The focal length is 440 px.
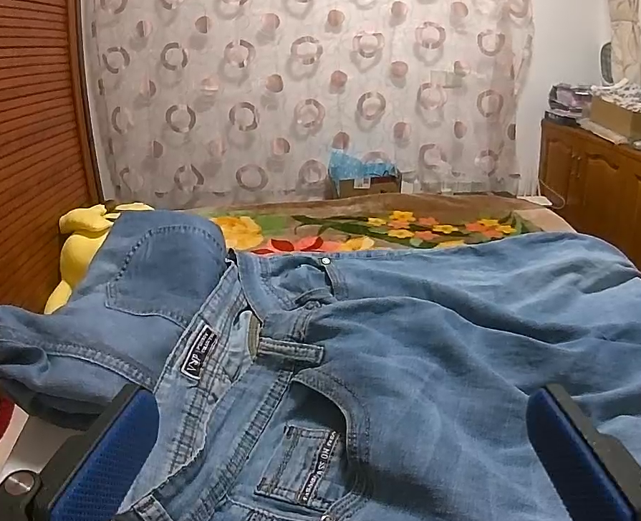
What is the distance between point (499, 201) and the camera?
1.546 m

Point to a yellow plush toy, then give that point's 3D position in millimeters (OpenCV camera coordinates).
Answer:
(84, 234), at (-573, -64, 968)

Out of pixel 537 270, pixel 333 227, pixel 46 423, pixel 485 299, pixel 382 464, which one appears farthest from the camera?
pixel 333 227

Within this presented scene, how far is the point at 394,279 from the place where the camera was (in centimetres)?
44.5

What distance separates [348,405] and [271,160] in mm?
1942

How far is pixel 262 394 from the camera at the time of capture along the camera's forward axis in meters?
0.312

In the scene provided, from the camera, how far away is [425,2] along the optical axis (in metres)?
1.819

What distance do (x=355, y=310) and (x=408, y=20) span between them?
196.0 cm

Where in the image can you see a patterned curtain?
(303, 59)

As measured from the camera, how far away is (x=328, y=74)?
1.967m

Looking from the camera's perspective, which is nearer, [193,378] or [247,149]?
[193,378]

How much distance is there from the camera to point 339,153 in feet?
6.908

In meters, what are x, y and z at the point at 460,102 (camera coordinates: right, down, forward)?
(0.678, -0.780, 2.003)

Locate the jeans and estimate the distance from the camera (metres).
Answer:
(353, 403), 0.278 metres

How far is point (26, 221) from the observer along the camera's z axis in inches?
33.95

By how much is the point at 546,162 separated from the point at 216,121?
1.685 metres

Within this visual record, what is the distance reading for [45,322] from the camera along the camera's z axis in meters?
0.283

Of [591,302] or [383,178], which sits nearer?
[591,302]

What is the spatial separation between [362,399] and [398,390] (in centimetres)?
2.4

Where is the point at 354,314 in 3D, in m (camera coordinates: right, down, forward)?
(0.026, 0.041, 0.340)
